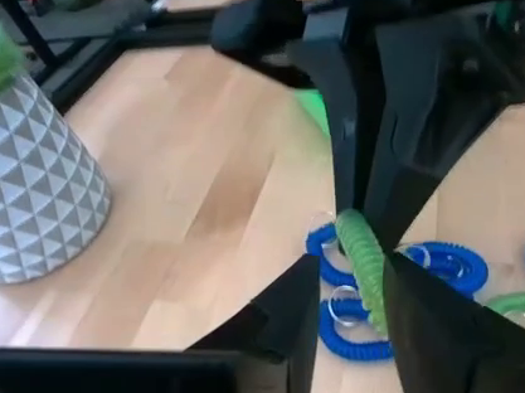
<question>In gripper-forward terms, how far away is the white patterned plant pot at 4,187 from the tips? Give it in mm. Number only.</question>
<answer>157</answer>
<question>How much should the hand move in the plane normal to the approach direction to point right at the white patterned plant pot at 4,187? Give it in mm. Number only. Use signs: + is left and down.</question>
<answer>[+210, +25]</answer>
